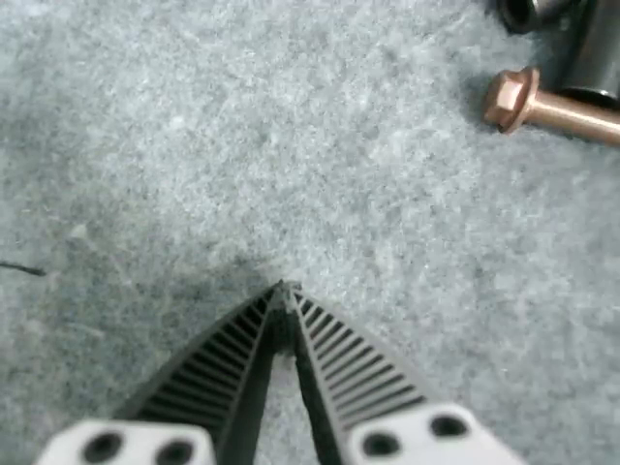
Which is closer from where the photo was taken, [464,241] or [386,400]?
[386,400]

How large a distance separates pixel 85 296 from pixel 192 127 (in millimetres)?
68

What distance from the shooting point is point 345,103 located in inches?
5.88

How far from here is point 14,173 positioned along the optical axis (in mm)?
157

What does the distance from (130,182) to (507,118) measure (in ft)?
0.415

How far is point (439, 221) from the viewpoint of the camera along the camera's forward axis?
0.141m

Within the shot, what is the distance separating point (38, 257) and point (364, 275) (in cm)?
11.2

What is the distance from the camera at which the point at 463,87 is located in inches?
5.77

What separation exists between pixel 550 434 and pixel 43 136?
195 millimetres

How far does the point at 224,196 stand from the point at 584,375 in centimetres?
12.6

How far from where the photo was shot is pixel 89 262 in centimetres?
15.0

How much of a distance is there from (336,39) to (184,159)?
68mm

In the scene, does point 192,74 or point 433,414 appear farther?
point 192,74

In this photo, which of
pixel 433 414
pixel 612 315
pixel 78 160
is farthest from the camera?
pixel 78 160

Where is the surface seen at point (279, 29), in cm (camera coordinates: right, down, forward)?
(-1.1, -7.2, 15.5)

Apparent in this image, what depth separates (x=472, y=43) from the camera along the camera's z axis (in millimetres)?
148

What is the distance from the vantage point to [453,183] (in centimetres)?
14.2

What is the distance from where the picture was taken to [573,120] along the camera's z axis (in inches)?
5.18

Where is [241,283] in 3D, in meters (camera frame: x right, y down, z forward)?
(-0.022, 0.016, 0.144)

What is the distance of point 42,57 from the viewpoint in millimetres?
162

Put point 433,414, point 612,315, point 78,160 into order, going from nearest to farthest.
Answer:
point 433,414, point 612,315, point 78,160

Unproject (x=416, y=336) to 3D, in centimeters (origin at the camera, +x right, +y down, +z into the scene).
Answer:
(3.3, 3.2, 13.7)

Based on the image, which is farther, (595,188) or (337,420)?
(595,188)
